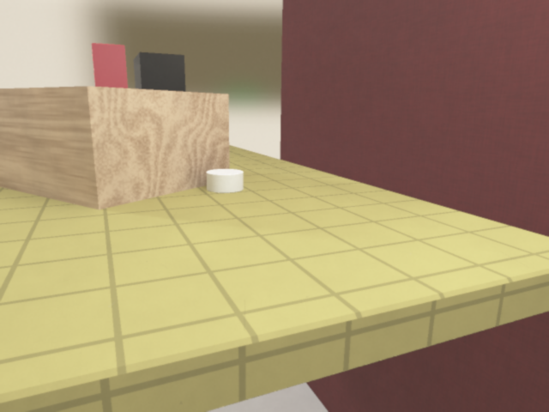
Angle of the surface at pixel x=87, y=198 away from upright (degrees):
0
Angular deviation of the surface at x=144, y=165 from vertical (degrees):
0
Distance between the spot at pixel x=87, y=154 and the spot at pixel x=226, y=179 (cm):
14.1
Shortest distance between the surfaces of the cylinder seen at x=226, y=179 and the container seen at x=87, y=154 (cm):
1.3
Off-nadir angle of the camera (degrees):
76
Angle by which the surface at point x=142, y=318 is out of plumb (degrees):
90
